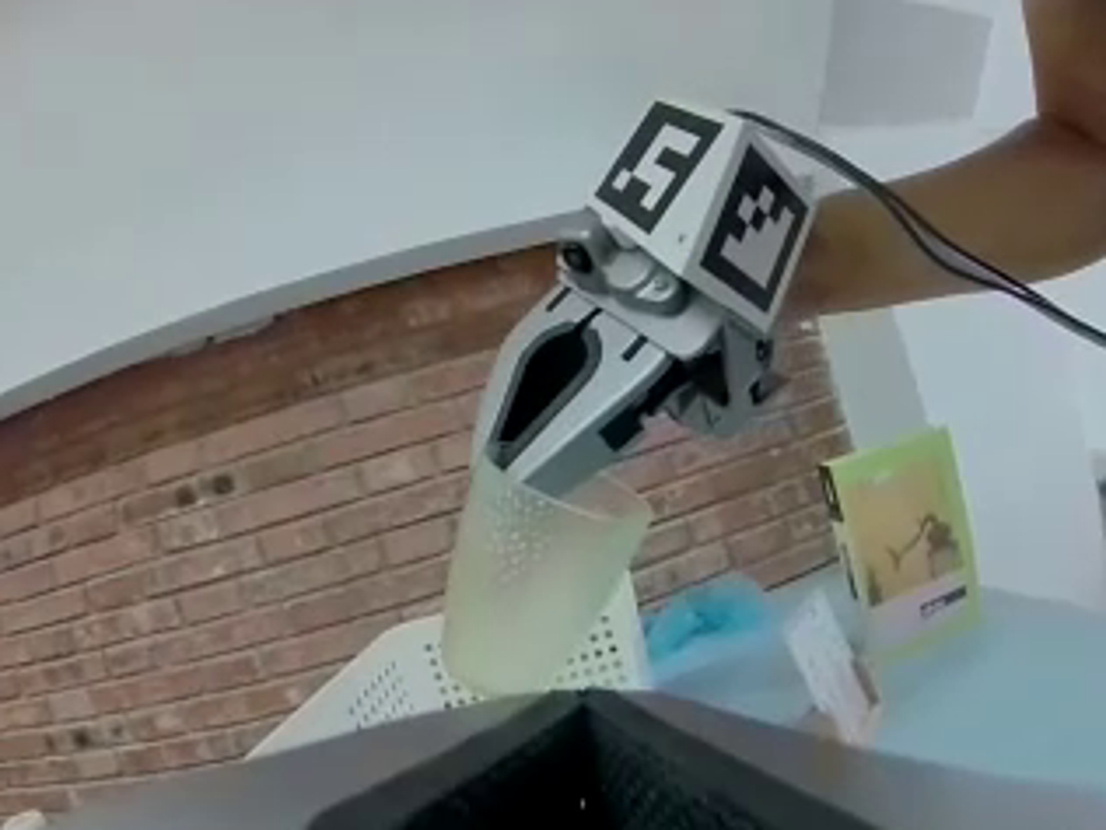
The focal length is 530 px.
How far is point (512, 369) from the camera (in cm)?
26.2
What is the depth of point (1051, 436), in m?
0.763
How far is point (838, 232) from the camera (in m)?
0.246
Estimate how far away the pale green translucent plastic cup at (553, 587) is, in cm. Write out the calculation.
True span ≈ 7.2 cm
Endpoints: (454, 567), (608, 598)
Span in the image = √((608 - 454)² + (598 - 567)²) = 157 px
Distance = focal length · true span / span in the image = 530 · 7.2 / 157 = 24.3 cm
